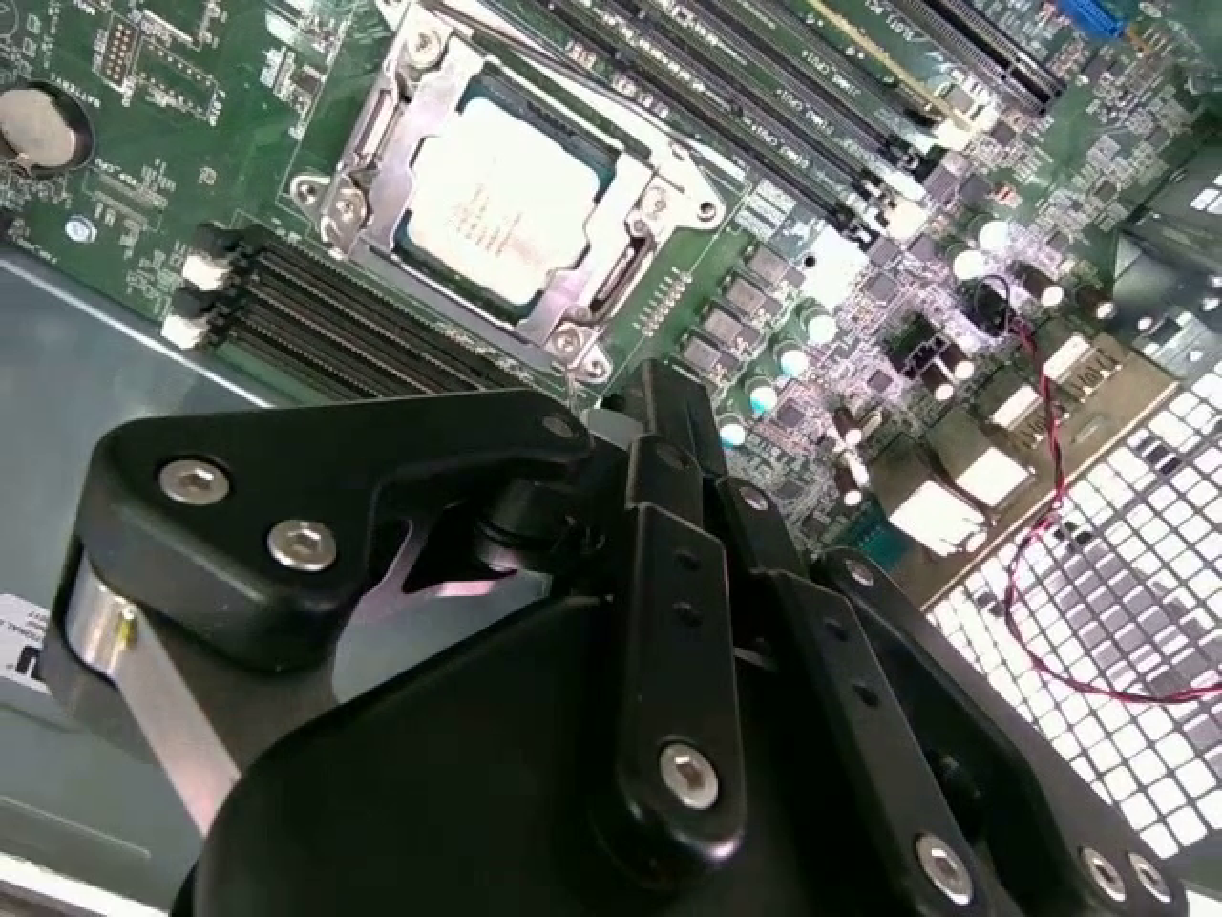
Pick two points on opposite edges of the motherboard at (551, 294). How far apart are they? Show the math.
Real span ≈ 30.6 cm
Edge pixels: (107, 294), (1209, 294)
Span in pixels = 1209 − 107 = 1102 px
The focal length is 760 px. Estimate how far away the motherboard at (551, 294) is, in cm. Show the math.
Depth = focal length × real span / span in pixels = 760 × 30.6 / 1102 = 21.1 cm
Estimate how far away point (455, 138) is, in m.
0.193
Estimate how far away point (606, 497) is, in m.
0.115
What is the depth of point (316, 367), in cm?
23.4
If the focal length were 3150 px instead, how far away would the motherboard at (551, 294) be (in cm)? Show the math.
Depth = focal length × real span / span in pixels = 3150 × 30.6 / 1102 = 87.5 cm
